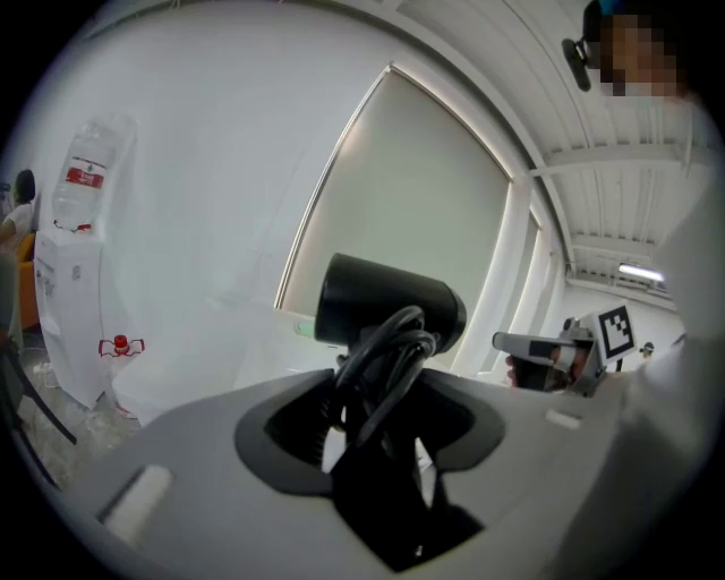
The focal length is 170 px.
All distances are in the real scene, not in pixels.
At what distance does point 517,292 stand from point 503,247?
0.68 metres

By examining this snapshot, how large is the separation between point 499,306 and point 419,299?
61.05 inches

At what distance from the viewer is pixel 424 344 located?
95mm

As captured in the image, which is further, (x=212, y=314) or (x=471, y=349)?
(x=471, y=349)

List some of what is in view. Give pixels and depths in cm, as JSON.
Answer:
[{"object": "hair dryer", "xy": [390, 300], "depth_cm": 11.1}]

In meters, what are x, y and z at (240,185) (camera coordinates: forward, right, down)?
(0.497, -0.460, -0.388)

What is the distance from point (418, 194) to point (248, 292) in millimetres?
1005

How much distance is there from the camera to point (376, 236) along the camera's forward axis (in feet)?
2.85

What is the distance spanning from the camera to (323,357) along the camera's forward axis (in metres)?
0.49

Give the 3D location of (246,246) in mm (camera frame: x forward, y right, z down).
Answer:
(547, -433, -158)

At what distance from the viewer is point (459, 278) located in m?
1.15

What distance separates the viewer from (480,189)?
1.08m

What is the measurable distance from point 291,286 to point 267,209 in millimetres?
357

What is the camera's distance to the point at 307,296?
803 millimetres

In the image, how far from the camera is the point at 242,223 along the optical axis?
529 millimetres

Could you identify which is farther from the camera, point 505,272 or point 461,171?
point 505,272

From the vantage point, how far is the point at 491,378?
1.53 meters

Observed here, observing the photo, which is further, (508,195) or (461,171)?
(508,195)
